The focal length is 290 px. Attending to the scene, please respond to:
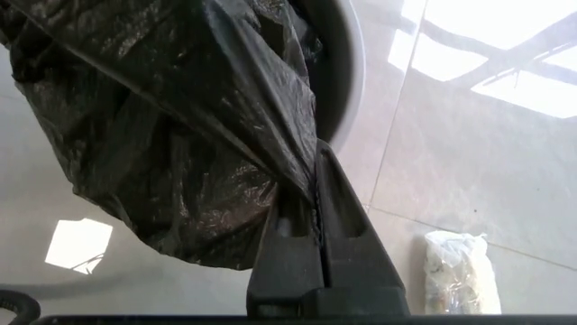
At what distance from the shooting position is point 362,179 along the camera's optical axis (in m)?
0.477

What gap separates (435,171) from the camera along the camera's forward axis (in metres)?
0.484

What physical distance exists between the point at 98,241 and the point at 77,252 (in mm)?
35

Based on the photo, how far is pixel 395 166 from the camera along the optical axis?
1.579 ft

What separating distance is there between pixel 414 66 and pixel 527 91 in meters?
0.204

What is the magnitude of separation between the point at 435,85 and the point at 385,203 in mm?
217

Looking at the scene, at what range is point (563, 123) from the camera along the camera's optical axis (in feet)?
1.622

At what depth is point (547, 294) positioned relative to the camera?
480 millimetres

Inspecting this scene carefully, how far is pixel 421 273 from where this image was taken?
0.474 meters

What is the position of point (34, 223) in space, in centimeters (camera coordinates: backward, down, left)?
(-43.0, 9.2, 37.9)

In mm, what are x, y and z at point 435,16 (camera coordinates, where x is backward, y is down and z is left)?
(-497, -250, -255)

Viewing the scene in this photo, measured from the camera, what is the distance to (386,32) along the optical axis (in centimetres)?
49.2

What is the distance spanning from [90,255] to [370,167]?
0.458m

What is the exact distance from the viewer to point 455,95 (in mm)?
492

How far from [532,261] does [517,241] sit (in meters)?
0.042

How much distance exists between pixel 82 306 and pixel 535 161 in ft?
2.512

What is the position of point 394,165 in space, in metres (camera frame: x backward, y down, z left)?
(-0.481, 0.006, -0.177)

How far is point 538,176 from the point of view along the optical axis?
48.9 centimetres
